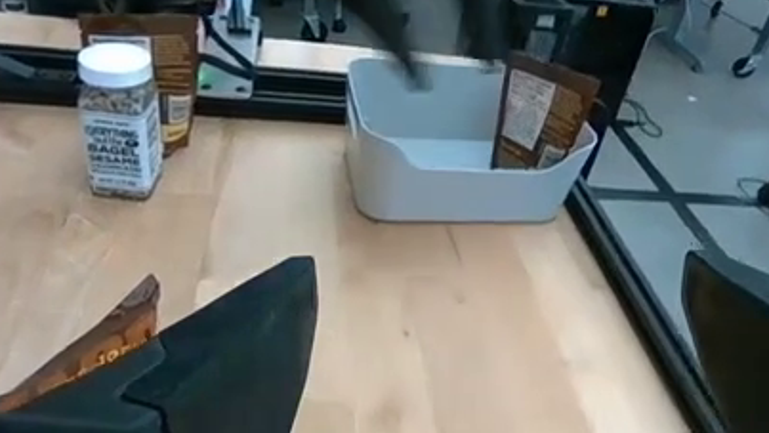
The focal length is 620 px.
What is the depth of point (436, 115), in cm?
59.3
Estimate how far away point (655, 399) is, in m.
0.396
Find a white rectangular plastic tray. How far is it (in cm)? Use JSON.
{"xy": [422, 176], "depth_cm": 46.6}
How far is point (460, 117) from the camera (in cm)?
60.2
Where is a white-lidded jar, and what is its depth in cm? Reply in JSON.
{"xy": [117, 103], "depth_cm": 41.2}
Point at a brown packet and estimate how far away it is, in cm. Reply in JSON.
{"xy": [550, 94], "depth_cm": 50.6}
